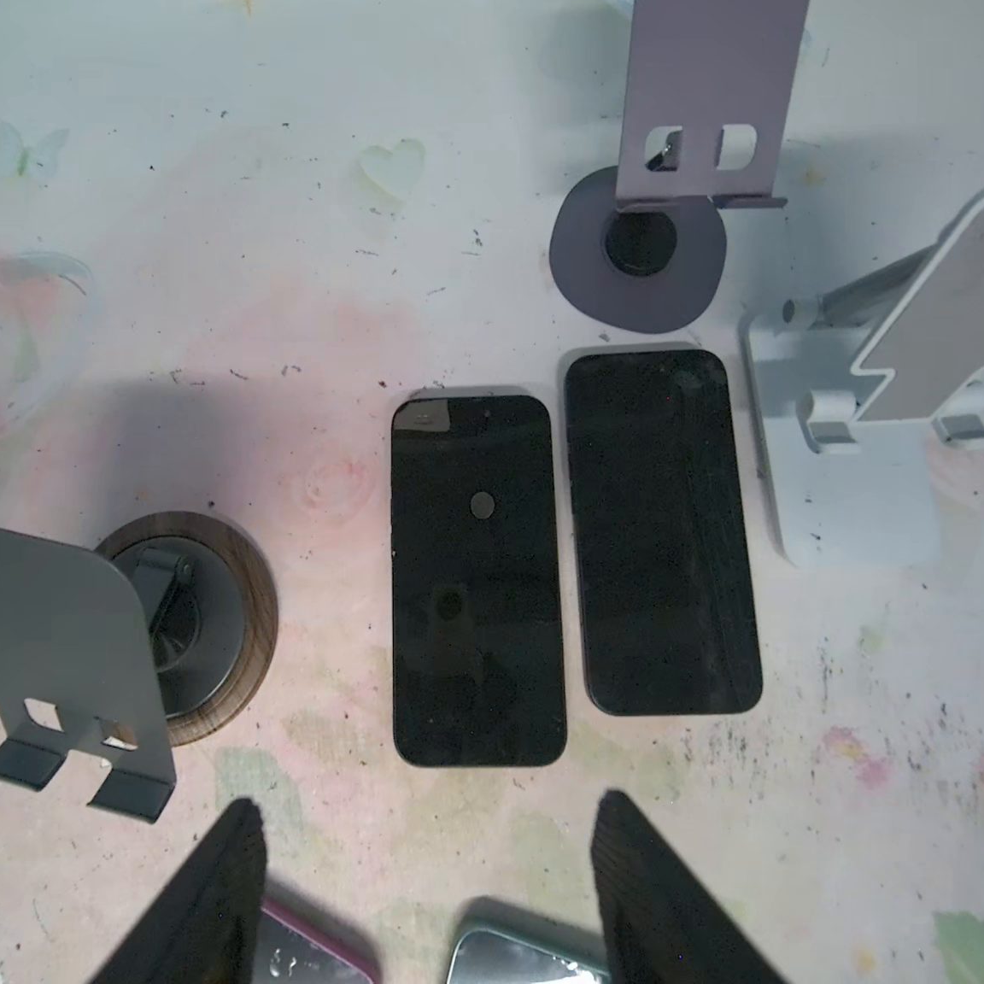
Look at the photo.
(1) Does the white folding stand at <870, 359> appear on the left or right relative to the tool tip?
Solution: right
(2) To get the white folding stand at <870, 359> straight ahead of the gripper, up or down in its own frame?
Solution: up
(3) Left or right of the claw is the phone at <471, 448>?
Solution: right
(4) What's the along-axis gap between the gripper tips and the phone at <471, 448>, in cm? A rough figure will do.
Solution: 18
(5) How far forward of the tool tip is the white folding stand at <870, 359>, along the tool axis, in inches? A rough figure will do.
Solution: 5
